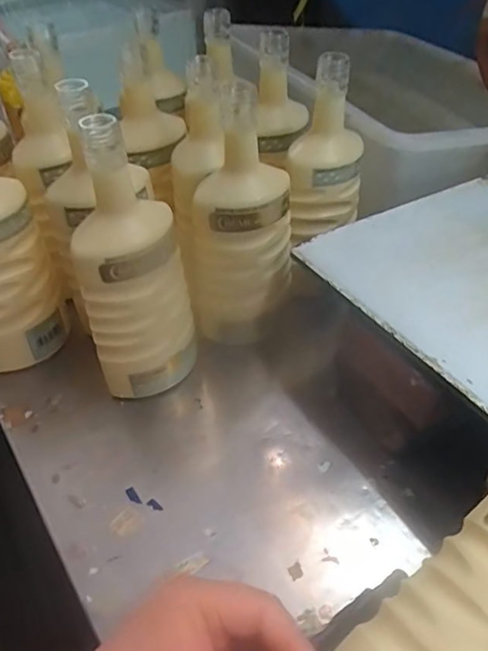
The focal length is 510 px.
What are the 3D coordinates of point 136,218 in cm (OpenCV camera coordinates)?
(-8.9, -8.9, 44.2)

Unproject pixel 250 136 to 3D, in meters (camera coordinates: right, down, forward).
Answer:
(0.006, -0.167, 0.469)

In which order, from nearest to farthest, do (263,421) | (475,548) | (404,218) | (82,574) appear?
1. (475,548)
2. (82,574)
3. (263,421)
4. (404,218)

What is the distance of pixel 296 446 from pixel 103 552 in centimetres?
19.0

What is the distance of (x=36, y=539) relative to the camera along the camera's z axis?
998 mm

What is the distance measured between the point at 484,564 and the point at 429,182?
1.529ft

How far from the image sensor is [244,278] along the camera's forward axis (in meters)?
0.525

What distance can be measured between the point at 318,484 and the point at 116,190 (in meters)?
0.303

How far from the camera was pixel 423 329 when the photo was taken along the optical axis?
436 millimetres

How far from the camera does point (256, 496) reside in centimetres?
44.5

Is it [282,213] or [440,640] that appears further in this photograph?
[282,213]

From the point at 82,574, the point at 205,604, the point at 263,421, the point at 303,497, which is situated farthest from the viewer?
the point at 263,421

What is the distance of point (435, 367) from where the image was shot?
15.25 inches

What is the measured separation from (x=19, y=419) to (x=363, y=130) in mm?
468

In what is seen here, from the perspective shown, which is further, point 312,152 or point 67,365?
point 67,365

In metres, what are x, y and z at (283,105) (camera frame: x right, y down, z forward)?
(0.046, -0.248, 0.599)

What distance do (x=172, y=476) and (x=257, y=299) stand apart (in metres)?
0.200

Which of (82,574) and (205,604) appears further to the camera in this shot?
(82,574)

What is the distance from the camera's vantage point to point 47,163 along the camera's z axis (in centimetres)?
55.7

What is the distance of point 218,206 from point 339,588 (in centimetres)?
34.4

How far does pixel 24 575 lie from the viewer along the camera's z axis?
39.16 inches

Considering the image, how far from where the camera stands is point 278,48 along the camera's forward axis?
0.558 metres

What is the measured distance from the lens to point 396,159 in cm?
58.6
